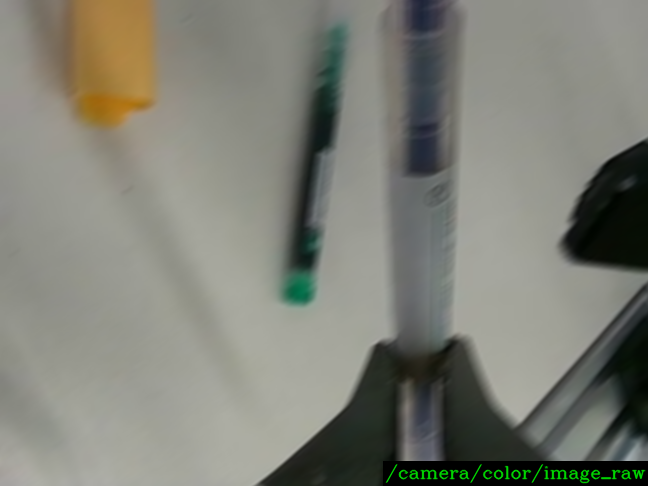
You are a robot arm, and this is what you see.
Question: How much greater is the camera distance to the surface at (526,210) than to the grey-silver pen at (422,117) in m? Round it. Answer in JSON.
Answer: {"answer_m": 0.29}

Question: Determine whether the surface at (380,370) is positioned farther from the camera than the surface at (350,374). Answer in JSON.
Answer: {"answer": false}

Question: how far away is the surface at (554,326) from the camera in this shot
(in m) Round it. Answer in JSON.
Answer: {"answer_m": 0.40}

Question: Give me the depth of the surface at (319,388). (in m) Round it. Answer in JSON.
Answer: {"answer_m": 0.30}

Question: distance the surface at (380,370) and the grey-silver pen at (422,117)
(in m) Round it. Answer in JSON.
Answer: {"answer_m": 0.04}

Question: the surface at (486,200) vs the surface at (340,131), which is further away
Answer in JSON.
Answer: {"answer": "surface at (486,200)"}

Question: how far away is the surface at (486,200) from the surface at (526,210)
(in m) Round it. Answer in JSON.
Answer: {"answer_m": 0.03}

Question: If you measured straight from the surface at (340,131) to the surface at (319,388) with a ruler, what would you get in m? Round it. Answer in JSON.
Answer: {"answer_m": 0.10}

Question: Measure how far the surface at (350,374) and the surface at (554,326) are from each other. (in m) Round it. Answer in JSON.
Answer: {"answer_m": 0.14}

